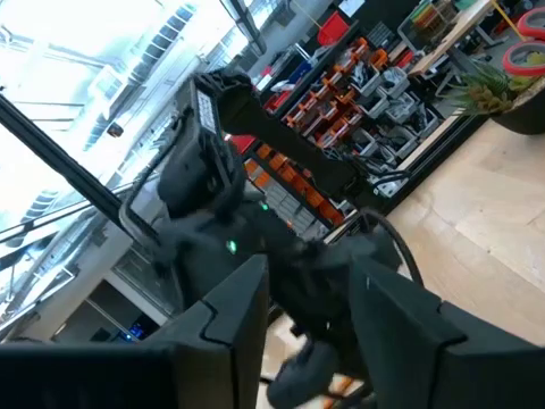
> Which is farther out, the point at x=7, y=180 or the point at x=26, y=263?
point at x=26, y=263
> camera to the point at x=366, y=324 longer than camera to the point at x=317, y=384?
No
> What's the camera's distance to the point at x=367, y=217, in millimetres?
690
> Compute the norm of the vector from the point at x=317, y=384 to the point at x=7, y=180. I need it in millimetres.
4435
> Where along the depth axis is the point at x=74, y=207, counting from the camera, in millimetres?
4341
> distance camera the point at x=228, y=223
I need it in millimetres.
267
> distance from the point at x=366, y=324 to the point at x=367, y=217, in millimetres?
622
> Tell me how far it is between the point at x=74, y=207 and the point at x=26, y=263. I need it in millimetres.
857
